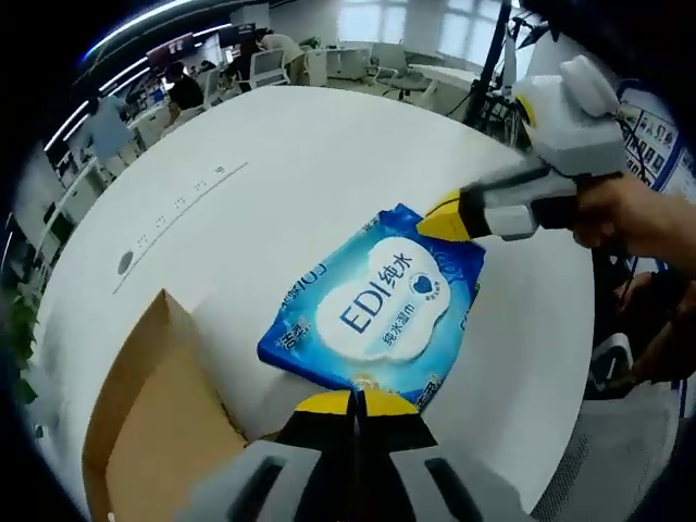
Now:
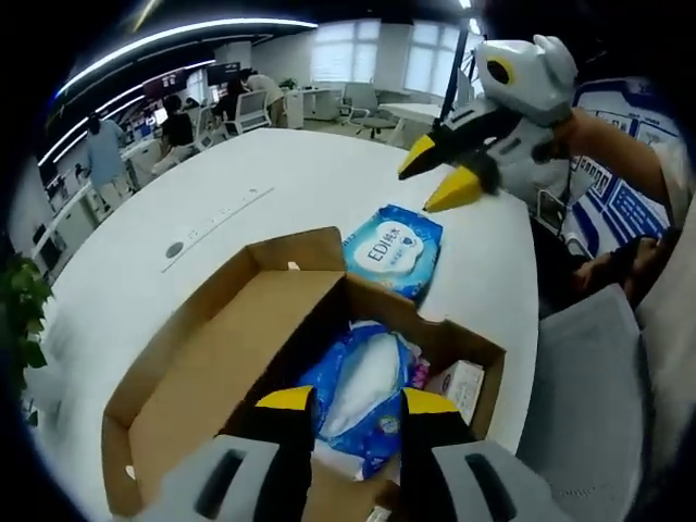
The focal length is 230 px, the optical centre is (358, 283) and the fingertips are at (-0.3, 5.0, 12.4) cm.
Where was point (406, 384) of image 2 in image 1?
out of view
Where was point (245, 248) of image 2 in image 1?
[161, 293]
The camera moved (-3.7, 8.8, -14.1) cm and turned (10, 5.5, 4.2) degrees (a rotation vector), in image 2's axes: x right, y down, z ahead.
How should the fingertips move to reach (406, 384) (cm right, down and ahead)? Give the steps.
In image 1: out of view, so can't triangulate
Depth by eye ~ 16.6 cm
Right of the camera ~ 3.8 cm
Down from the camera ~ 8.0 cm
Offset = (right, down, depth) - fingertips = (3.8, 8.0, 16.6) - (-0.3, 5.0, 12.4) = (4.1, 3.0, 4.2) cm
Between the fingers? no
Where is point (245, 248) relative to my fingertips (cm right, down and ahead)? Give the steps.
In image 1: (161, 293)
Lens distortion: too large to triangulate
Depth by eye ~ 26.4 cm
Right of the camera ~ -14.4 cm
Down from the camera ~ -4.4 cm
Offset = (right, down, depth) - fingertips = (-14.4, -4.4, 26.4) - (-0.3, 5.0, 12.4) = (-14.1, -9.4, 14.0) cm
Between the fingers? no
